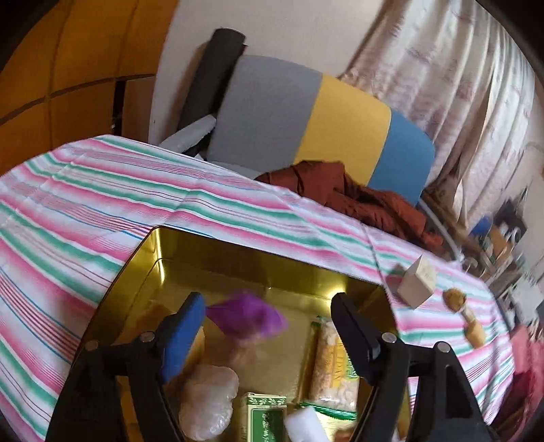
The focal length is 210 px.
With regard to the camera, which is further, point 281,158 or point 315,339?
point 281,158

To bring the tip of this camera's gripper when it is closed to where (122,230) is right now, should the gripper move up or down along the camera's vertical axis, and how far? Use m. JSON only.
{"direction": "up", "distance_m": 0.045}

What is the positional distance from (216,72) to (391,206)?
0.914 m

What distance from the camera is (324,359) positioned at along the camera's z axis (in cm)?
16.8

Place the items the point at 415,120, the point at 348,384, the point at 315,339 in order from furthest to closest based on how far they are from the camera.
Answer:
the point at 415,120, the point at 315,339, the point at 348,384

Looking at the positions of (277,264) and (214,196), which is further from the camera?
(214,196)

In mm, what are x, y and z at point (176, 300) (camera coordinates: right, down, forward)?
(-93, 64, 193)

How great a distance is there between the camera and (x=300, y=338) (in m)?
0.201

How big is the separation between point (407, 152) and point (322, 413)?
3.662 feet

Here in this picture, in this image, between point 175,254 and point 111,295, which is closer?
point 111,295

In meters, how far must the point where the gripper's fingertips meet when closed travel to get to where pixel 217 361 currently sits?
0.094

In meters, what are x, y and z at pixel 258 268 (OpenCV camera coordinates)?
(-0.009, 0.032, 0.221)

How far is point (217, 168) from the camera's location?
0.424 meters

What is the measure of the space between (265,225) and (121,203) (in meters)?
0.230

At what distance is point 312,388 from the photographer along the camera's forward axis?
14.9 centimetres

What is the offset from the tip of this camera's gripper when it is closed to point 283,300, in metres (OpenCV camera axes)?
(0.019, 0.036, 0.100)

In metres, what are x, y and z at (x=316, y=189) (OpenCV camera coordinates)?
(0.124, -0.122, 0.509)

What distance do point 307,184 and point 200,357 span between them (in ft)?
1.504

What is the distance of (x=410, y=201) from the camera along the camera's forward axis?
0.946m

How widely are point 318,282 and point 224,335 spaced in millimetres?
116

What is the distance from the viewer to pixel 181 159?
0.402 meters

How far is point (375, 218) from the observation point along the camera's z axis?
1.709 ft

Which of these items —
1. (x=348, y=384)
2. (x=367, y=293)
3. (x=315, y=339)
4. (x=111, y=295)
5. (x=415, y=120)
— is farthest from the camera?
(x=415, y=120)

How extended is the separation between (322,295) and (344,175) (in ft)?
1.465

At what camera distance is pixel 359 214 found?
0.506m

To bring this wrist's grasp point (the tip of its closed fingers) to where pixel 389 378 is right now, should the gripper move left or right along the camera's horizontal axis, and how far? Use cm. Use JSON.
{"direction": "right", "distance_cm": 4.0}

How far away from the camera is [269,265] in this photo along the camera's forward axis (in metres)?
0.218
